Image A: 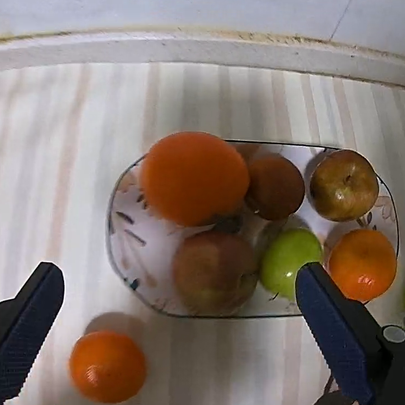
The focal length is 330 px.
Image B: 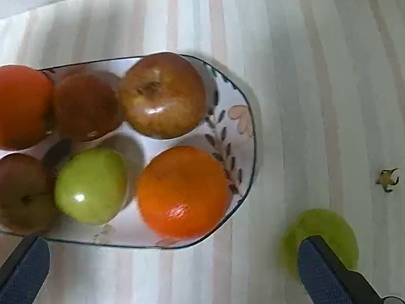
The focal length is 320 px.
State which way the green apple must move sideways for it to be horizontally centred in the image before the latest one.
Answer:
left
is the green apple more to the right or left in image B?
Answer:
left
